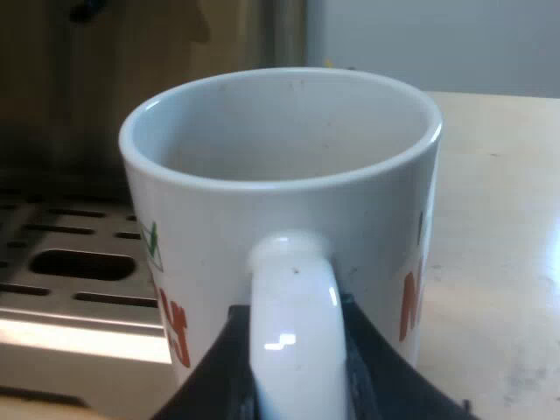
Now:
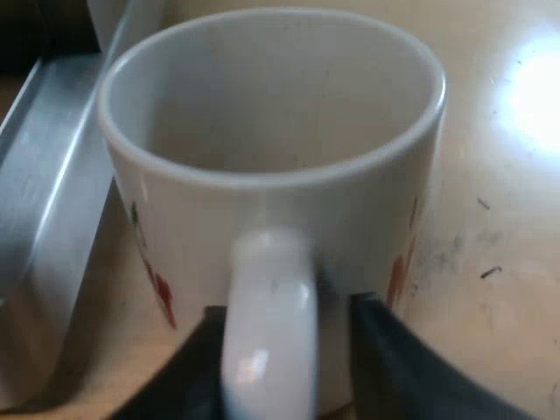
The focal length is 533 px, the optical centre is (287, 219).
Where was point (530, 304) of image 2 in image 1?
out of view
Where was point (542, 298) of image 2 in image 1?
out of view
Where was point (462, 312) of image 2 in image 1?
out of view
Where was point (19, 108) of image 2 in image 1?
hidden
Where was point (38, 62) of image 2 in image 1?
hidden
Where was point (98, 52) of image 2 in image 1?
hidden
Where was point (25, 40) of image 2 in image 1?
hidden
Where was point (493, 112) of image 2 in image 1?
out of view
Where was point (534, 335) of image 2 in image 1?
out of view
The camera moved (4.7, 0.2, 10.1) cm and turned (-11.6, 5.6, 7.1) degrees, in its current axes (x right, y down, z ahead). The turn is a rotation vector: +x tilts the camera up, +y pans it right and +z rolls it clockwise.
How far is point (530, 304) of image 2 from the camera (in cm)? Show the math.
In image 1: out of view, so can't triangulate
Depth ≈ 20.1 cm
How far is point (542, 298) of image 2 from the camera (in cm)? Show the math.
In image 1: out of view, so can't triangulate
Depth ≈ 20.3 cm
